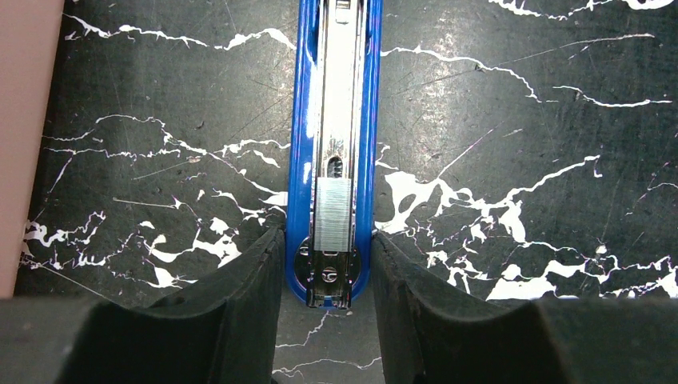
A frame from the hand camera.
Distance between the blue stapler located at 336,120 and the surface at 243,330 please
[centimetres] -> approximately 8.5 centimetres
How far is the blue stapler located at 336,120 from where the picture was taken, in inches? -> approximately 5.2 inches
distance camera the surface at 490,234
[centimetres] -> approximately 15.5 centimetres
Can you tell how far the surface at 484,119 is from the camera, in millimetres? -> approximately 149 millimetres
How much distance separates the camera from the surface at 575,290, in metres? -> approximately 0.160 metres
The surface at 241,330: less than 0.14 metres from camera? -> yes
